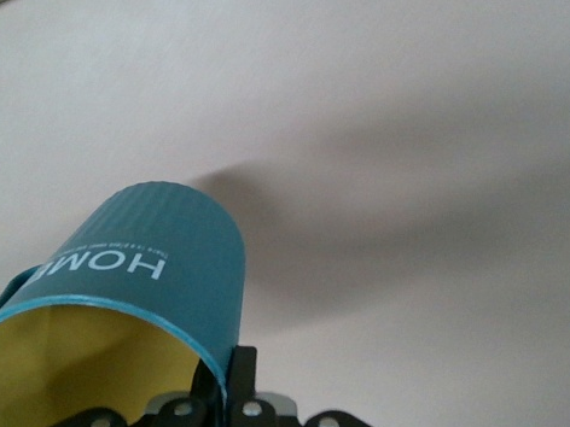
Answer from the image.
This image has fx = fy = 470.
* **camera depth of the surface at (118,382) (centimeters):** 19
* **the surface at (222,360) range from camera (centimeters):** 14
* **the surface at (559,425) / the surface at (338,93) distance (centimeters):** 27
* **closest to lens, the surface at (338,93) or the surface at (559,425):** surface at (338,93)
* **distance the surface at (419,105) to the surface at (118,382) (centimeters):** 21
* **the surface at (161,339) camera depth (centimeters):** 22
